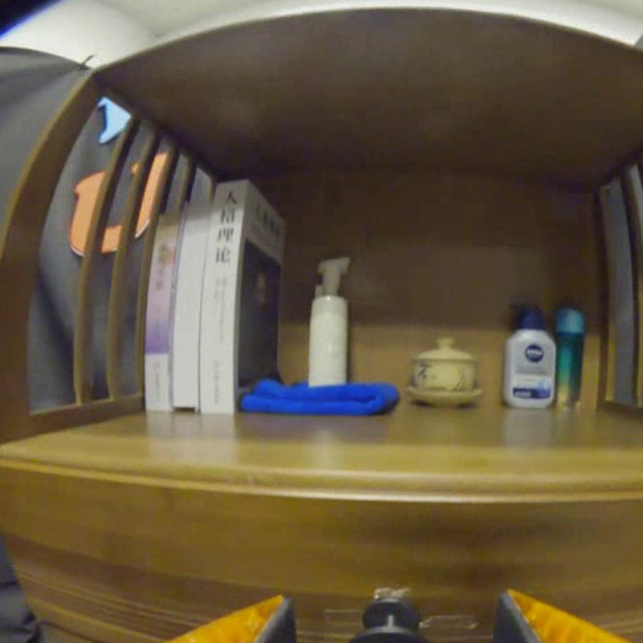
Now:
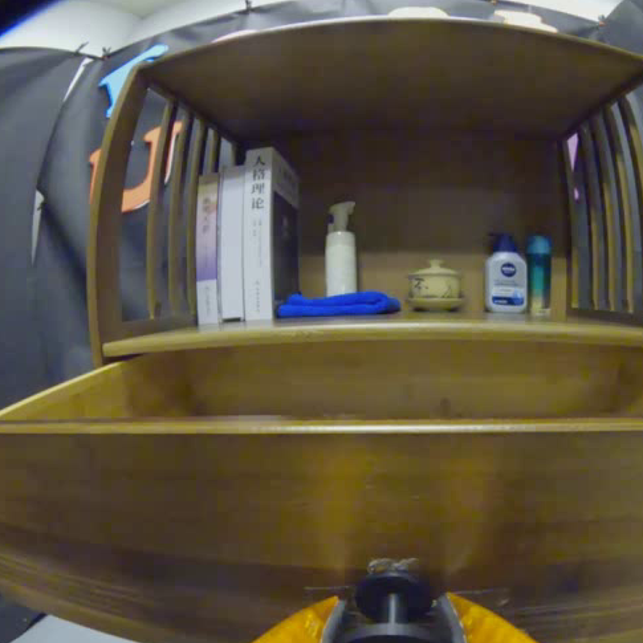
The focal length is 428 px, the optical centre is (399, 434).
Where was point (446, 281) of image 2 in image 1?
[458, 369]
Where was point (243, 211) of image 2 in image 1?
[205, 264]
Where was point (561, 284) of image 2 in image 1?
[593, 370]
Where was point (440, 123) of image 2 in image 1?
[458, 164]
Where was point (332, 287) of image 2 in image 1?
[315, 368]
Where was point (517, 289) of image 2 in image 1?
[543, 378]
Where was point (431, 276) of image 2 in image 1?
[440, 362]
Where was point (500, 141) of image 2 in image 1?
[527, 188]
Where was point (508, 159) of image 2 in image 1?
[536, 212]
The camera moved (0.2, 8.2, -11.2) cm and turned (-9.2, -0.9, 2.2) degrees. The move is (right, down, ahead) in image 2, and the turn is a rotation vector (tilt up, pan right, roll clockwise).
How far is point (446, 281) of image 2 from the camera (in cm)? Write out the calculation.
In image 1: (458, 369)
Lens distortion: too large to triangulate
Depth by eye ~ 53.6 cm
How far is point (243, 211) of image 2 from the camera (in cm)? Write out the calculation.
In image 1: (205, 264)
Lens distortion: too large to triangulate
Depth by eye ~ 42.8 cm
